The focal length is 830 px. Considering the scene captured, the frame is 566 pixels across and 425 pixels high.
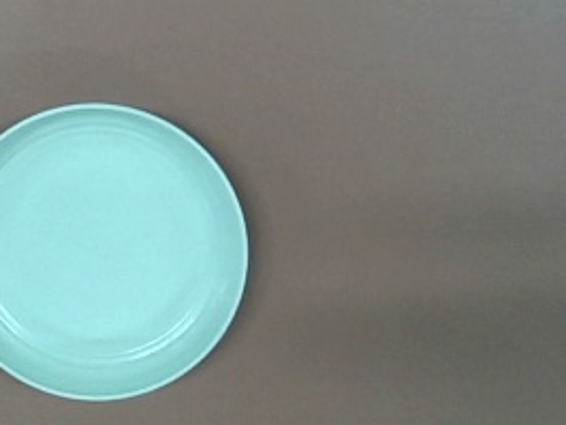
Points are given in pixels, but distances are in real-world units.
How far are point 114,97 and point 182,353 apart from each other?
0.177m

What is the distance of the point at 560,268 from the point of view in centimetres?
59.8

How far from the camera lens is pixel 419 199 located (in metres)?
0.575

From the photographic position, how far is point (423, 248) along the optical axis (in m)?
0.582

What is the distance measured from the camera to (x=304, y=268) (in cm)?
57.4

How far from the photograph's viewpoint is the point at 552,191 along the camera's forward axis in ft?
1.922

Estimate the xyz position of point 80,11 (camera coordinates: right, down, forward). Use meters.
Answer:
(-0.131, -0.131, 0.518)

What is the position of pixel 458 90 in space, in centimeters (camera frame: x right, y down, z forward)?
(11.2, -8.0, 56.3)

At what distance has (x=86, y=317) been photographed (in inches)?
21.91

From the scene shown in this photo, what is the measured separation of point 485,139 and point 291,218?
0.137 metres

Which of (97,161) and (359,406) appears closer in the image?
(97,161)

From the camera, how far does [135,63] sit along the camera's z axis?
53.0 centimetres

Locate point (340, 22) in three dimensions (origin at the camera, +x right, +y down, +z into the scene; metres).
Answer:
(0.036, -0.124, 0.543)

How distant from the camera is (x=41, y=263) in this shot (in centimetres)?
54.4

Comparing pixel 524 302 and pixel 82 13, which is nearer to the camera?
pixel 82 13

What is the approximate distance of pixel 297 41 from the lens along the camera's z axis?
0.542m

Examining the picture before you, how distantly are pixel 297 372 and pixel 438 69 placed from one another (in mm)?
226

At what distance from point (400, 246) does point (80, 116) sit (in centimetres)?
23.1

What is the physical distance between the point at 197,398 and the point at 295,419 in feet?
0.230

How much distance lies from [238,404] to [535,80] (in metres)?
0.295
